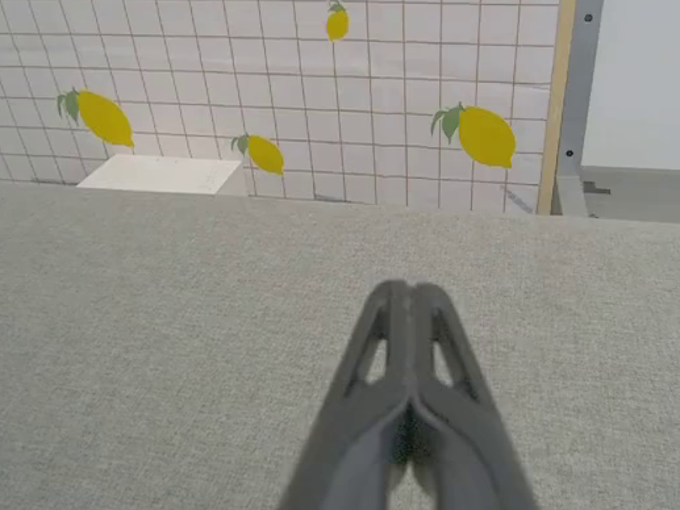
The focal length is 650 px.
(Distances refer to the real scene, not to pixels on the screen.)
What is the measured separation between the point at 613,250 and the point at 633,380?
120 millimetres

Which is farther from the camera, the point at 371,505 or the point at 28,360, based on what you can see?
the point at 28,360

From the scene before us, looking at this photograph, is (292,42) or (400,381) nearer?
(400,381)

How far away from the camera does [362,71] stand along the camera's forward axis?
2.945ft

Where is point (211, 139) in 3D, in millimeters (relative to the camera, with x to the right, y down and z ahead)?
(-197, -179, 1023)

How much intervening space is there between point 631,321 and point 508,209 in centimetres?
66.0

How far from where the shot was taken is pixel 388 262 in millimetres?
380

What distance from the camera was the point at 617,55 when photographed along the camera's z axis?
3.172 ft

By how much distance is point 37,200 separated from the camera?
1.596 ft

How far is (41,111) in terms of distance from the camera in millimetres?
1071

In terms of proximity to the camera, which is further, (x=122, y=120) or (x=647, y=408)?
(x=122, y=120)

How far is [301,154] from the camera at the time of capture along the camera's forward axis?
1.00 metres

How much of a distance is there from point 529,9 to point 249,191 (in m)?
0.51

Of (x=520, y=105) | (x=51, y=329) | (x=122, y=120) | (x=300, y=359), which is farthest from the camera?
(x=122, y=120)

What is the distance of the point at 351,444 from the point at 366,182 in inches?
36.50

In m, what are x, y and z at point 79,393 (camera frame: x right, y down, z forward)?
(-0.116, 0.062, 0.302)

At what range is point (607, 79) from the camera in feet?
3.25

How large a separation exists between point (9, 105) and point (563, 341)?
1042mm

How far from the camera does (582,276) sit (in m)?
0.36

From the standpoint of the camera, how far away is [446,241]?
399mm

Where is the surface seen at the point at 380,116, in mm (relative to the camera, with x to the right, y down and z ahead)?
(61, -200, 931)

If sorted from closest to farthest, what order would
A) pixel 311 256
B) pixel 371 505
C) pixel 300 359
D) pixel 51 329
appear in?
pixel 371 505 < pixel 300 359 < pixel 51 329 < pixel 311 256

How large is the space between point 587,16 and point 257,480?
0.90 m
